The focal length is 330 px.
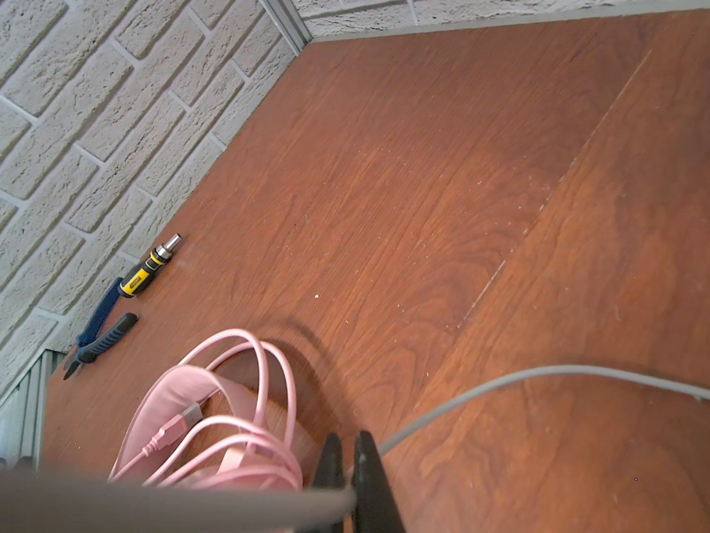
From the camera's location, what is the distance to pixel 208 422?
20.2 centimetres

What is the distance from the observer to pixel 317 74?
0.51 meters

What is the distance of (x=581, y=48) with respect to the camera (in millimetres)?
269

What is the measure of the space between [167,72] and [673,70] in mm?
647

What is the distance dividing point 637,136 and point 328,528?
0.891ft

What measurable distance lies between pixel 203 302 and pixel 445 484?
322 millimetres

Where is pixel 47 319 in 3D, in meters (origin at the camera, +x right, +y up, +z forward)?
(-0.550, -0.088, 0.568)

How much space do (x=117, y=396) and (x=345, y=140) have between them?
1.326ft

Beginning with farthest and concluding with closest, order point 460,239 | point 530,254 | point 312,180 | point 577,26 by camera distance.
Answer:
1. point 312,180
2. point 577,26
3. point 460,239
4. point 530,254

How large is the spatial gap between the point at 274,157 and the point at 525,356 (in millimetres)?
397

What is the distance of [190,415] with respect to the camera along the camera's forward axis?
11.55 inches

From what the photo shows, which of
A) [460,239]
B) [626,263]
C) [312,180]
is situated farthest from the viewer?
[312,180]

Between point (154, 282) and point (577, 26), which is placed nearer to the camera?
point (577, 26)

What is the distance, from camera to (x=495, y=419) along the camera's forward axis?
0.18 metres

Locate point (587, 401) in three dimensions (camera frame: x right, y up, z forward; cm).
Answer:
(11.7, -6.3, 16.7)

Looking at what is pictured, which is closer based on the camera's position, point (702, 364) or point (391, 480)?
point (702, 364)

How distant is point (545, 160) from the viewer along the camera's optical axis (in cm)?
24.0

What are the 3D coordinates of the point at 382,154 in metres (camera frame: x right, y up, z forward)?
(0.028, 0.110, 0.340)

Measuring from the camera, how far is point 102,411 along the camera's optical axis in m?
0.40

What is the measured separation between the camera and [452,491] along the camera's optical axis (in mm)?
179

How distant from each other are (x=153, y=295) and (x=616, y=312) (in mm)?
519

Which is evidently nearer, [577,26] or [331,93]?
[577,26]

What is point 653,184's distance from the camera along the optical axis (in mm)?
197
